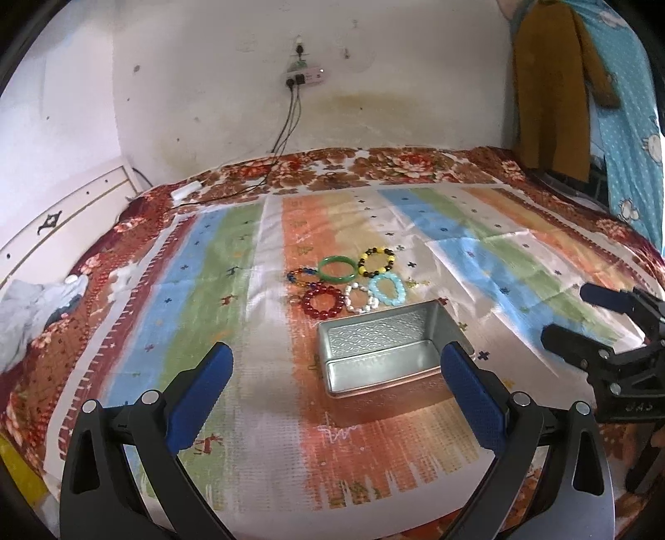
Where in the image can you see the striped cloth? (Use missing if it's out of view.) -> (478, 258)
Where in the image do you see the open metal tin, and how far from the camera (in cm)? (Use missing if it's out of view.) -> (386, 353), 29.8 centimeters
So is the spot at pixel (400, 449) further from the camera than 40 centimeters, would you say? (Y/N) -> N
